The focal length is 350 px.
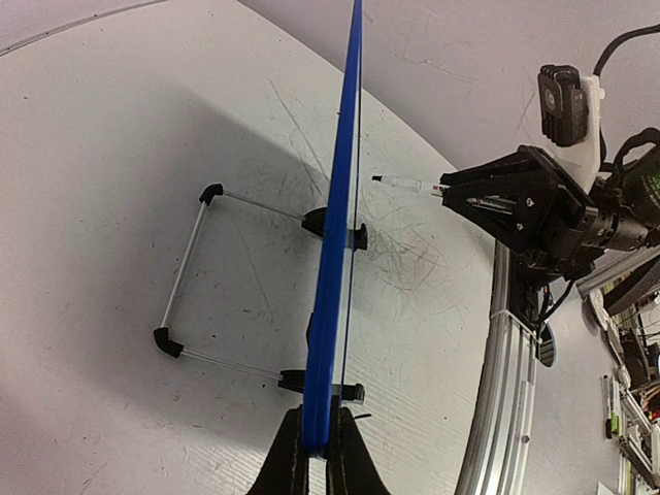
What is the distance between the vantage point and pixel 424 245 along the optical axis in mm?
445

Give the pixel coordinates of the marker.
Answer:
(407, 185)

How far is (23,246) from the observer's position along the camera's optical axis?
0.669ft

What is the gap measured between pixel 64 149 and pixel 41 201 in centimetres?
6.2

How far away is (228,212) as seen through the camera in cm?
32.0

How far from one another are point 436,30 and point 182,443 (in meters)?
0.655

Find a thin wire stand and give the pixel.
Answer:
(183, 268)

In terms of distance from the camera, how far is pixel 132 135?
305 mm

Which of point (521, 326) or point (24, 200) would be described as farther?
point (521, 326)

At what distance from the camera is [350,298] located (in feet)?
1.118

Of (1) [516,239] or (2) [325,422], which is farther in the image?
(1) [516,239]

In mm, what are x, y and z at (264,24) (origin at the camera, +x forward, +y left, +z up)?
(560, 105, 401)

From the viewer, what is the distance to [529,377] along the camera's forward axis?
411 millimetres

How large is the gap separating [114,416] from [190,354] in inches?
2.89

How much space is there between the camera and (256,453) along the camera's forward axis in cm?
22.4

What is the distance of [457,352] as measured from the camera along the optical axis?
37.9 cm

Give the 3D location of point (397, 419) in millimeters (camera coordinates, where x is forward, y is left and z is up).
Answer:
(296, -72, -167)

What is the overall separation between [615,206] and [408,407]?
0.859ft

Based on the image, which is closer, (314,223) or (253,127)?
(314,223)
